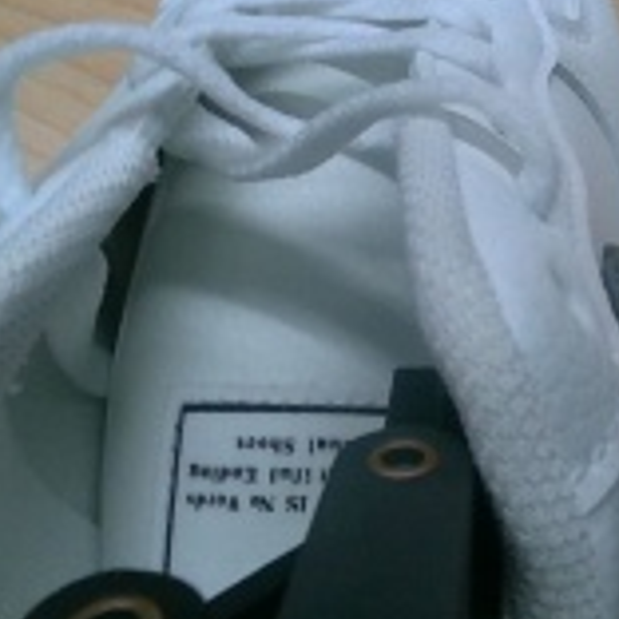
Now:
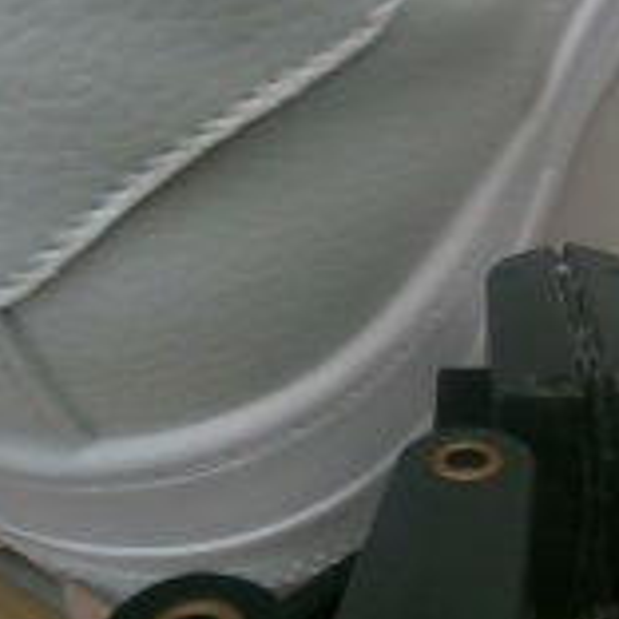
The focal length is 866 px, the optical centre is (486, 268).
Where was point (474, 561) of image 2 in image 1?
on the gripper
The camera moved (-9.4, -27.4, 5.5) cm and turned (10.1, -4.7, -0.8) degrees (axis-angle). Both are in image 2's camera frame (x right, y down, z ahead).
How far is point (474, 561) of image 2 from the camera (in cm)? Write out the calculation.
Match in image 1: it moves with the camera, so can't triangulate
Depth by eye ~ 5.9 cm
